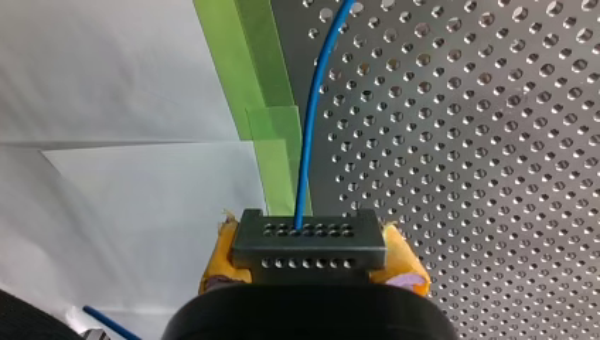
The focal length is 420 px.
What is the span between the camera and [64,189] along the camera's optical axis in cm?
40.7

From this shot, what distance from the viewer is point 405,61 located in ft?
0.96

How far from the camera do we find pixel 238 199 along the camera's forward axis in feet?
1.26

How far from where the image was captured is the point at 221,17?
0.945 ft

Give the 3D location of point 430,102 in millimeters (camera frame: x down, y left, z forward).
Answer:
(-57, -93, 309)

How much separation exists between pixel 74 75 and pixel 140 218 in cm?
15.0

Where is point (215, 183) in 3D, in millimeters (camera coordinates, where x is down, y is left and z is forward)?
(1, 76, 377)

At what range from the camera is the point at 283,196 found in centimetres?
37.3

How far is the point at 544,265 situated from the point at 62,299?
0.55 meters

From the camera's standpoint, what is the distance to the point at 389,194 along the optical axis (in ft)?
1.19

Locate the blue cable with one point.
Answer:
(309, 128)

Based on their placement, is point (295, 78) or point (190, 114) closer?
point (295, 78)

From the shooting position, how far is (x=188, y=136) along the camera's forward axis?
34.9 cm

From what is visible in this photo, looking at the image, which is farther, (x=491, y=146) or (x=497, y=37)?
(x=491, y=146)

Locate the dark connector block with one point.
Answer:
[309,231]

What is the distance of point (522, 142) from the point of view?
12.64 inches

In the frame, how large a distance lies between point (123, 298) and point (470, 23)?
1.557 feet

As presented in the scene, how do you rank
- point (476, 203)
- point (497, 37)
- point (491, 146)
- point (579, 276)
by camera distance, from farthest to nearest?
point (579, 276), point (476, 203), point (491, 146), point (497, 37)

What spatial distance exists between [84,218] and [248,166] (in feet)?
0.65
